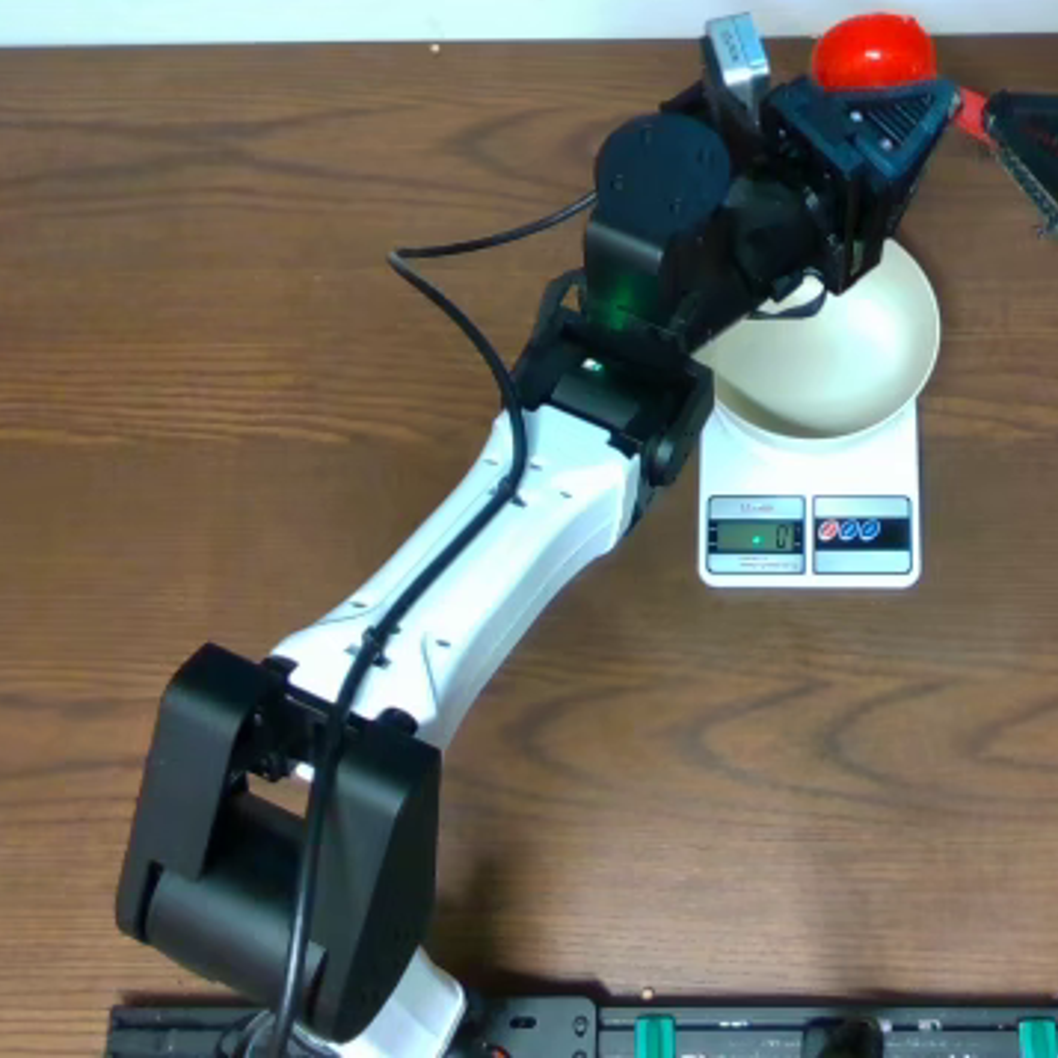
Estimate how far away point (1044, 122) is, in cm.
69.0
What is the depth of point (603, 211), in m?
0.545
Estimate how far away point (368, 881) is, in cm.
43.4
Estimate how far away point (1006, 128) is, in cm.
67.2
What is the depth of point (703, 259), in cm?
57.2
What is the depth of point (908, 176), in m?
0.645
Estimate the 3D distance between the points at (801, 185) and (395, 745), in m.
0.332
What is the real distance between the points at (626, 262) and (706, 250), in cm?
4.2
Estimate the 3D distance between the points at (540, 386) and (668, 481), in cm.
7.2
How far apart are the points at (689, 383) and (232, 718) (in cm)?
26.4
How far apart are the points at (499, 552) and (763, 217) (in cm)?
21.6
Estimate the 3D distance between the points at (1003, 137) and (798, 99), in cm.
11.7
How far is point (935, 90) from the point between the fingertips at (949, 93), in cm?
1.2
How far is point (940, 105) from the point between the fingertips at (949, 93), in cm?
1.6
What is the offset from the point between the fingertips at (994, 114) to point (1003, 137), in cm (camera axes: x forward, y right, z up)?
-1.5, 0.2, -1.6
